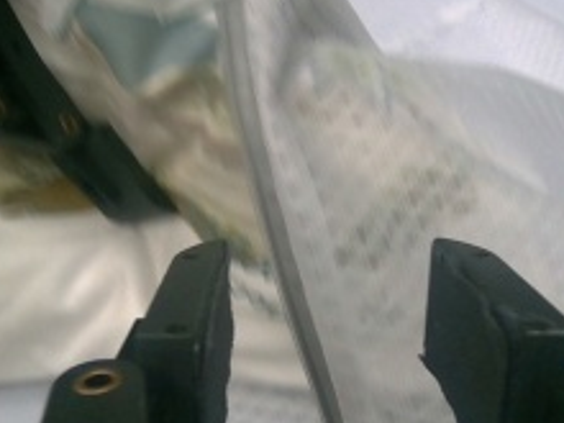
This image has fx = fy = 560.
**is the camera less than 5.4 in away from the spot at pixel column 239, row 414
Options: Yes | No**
No

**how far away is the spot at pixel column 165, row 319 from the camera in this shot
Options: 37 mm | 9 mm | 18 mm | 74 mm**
74 mm

